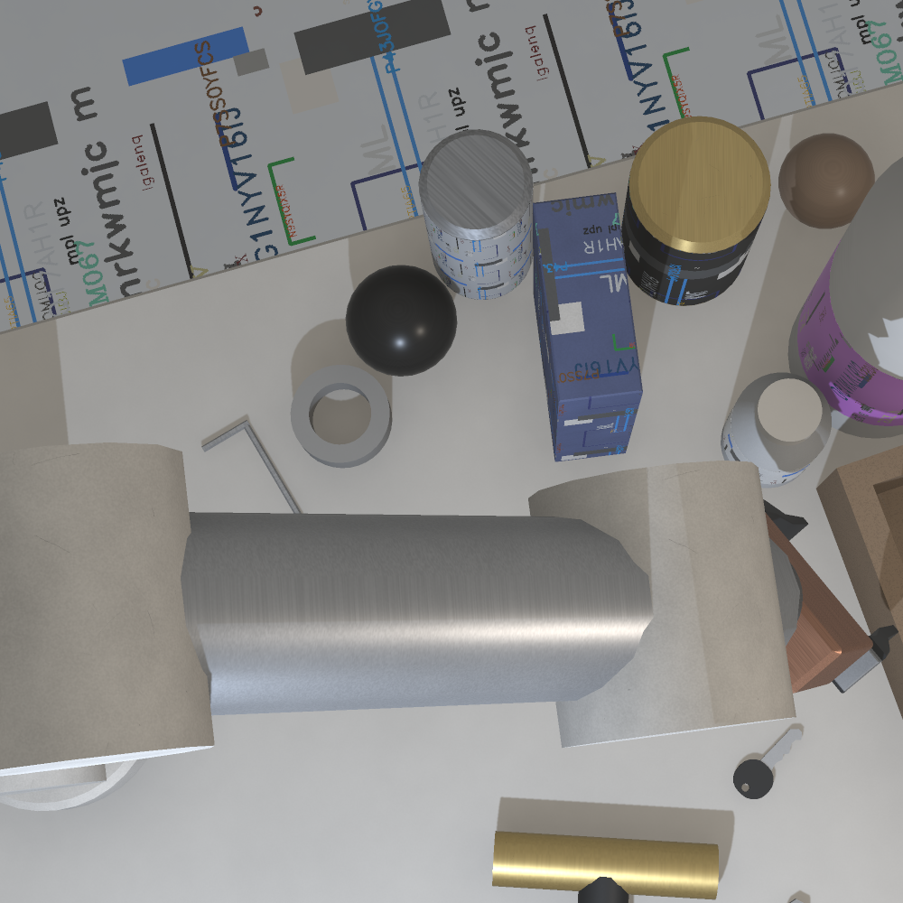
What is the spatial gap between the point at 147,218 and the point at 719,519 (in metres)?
1.122

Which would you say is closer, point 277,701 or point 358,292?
point 277,701

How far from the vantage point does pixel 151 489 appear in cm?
63.0

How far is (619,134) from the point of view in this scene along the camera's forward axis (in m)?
1.768

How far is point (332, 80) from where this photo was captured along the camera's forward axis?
5.857 feet

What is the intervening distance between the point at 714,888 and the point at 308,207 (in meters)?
0.888

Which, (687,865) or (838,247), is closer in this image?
(838,247)

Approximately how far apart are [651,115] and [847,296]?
90.1cm

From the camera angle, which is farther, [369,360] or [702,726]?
[369,360]

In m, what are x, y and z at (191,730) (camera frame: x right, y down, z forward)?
(-0.077, 0.083, 0.624)

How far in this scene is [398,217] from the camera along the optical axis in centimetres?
176.5

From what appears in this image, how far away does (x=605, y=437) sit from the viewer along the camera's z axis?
3.354 ft

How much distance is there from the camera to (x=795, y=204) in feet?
3.500

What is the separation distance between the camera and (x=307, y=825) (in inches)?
41.87

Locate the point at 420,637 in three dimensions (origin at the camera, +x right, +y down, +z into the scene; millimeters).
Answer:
(-10, 60, 676)

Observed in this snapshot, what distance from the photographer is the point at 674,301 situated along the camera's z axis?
1.081 meters

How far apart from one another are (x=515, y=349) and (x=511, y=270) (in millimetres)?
58

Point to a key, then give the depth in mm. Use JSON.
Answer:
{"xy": [763, 768], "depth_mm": 1055}
